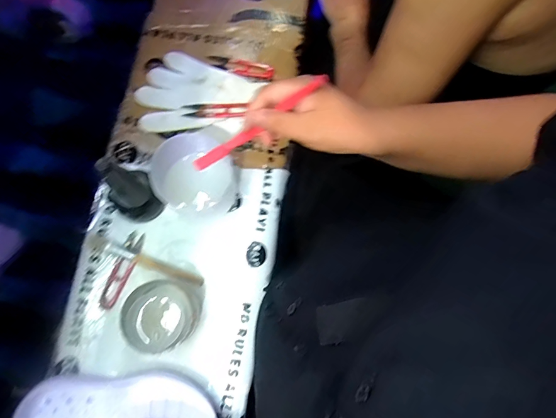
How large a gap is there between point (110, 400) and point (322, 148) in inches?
14.96

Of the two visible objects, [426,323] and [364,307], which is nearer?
[426,323]

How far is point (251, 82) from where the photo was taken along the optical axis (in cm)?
54.4

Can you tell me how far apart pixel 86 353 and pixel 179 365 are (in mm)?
114

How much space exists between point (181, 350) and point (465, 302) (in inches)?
14.09

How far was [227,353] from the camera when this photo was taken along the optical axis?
0.463m

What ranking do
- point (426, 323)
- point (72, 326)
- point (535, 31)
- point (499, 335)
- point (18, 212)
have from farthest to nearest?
1. point (18, 212)
2. point (72, 326)
3. point (535, 31)
4. point (426, 323)
5. point (499, 335)

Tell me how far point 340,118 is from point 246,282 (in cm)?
25.4

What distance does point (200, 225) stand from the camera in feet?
1.643

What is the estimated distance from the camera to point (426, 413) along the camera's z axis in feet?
0.643

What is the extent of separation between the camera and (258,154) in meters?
0.528

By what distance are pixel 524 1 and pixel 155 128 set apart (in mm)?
461

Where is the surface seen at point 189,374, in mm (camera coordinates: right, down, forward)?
(-110, 206, 451)

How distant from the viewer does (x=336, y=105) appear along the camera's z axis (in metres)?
0.337

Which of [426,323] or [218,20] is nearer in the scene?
[426,323]

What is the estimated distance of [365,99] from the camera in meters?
0.477

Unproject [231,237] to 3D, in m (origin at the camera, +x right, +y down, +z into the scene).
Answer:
(-0.064, 0.039, 0.500)

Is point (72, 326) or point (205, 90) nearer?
point (72, 326)

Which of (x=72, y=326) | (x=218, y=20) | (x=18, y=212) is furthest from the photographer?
(x=218, y=20)

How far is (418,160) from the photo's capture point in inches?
14.26

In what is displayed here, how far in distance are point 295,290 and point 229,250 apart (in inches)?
5.79

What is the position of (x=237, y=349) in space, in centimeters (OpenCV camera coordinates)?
(-5.2, 18.0, 46.5)

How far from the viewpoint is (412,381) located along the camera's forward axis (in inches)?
8.25
